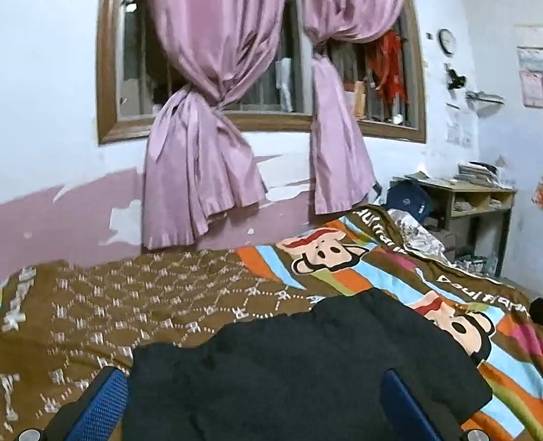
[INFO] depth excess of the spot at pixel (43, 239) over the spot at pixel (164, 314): 276 millimetres
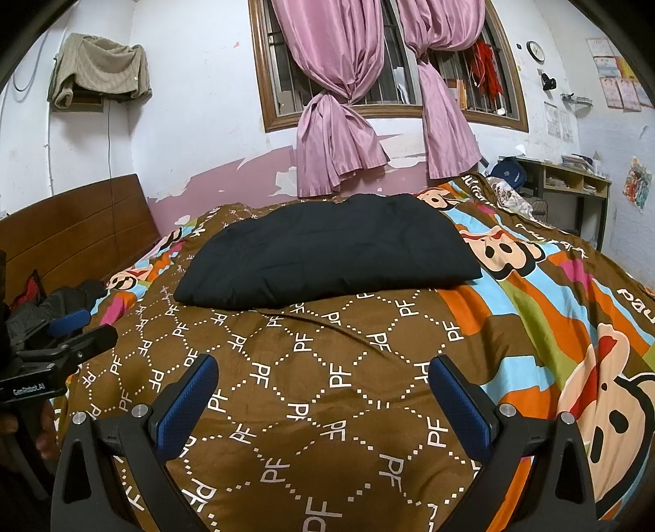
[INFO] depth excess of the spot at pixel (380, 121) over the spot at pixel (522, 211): 259 millimetres
